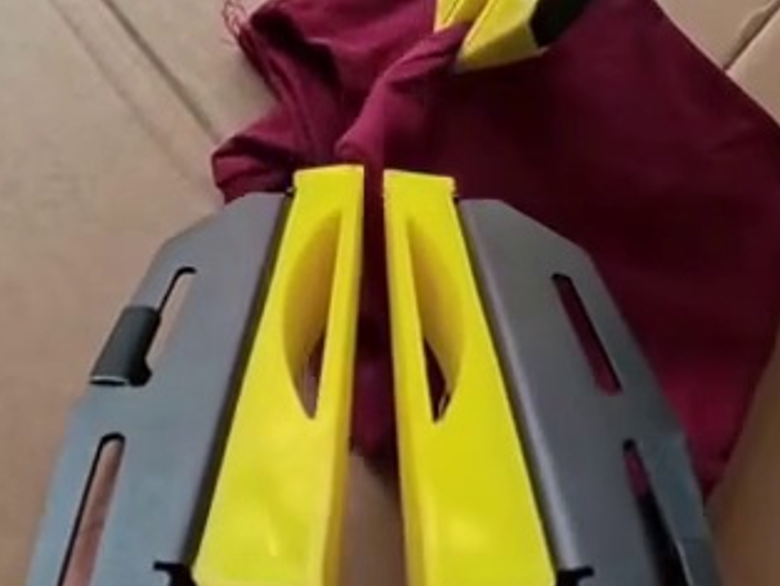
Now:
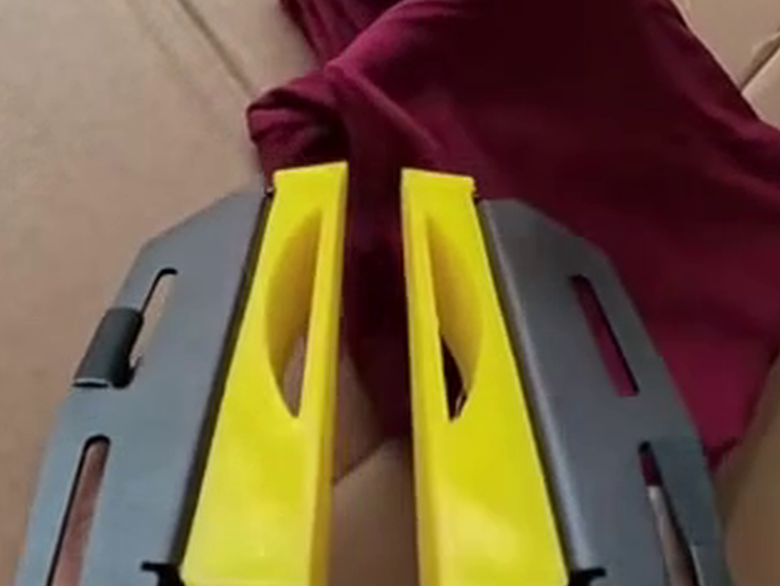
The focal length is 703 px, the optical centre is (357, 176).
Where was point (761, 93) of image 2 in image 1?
[744, 73]
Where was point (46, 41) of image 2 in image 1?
[12, 99]
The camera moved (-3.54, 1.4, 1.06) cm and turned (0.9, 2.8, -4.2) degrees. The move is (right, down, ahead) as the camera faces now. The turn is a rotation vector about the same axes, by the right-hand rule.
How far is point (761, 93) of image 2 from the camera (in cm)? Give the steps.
Match in image 1: (744, 73)
Lens distortion: too large to triangulate
Depth ~ 52.4 cm
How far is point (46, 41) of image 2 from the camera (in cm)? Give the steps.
Match in image 1: (12, 99)
Lens distortion: too large to triangulate
Depth ~ 26.9 cm
